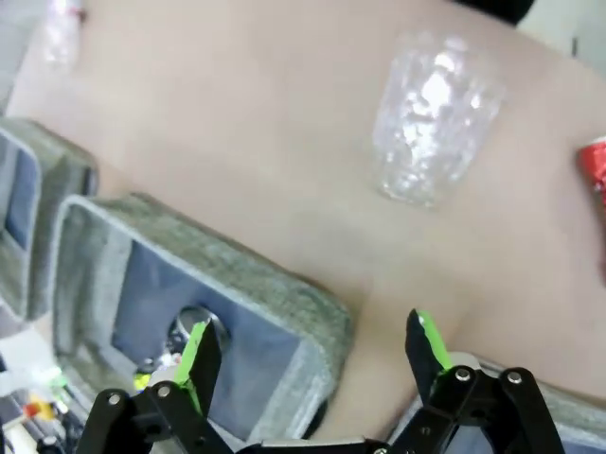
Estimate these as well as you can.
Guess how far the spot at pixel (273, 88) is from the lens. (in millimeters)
291 millimeters.
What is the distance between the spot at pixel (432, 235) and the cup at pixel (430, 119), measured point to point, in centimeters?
9.0 centimeters.
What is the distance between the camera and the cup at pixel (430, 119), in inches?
8.6 inches.
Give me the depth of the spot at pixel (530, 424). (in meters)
0.067 meters.
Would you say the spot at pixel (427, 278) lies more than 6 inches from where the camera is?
Yep.
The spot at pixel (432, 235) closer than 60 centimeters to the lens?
Yep.
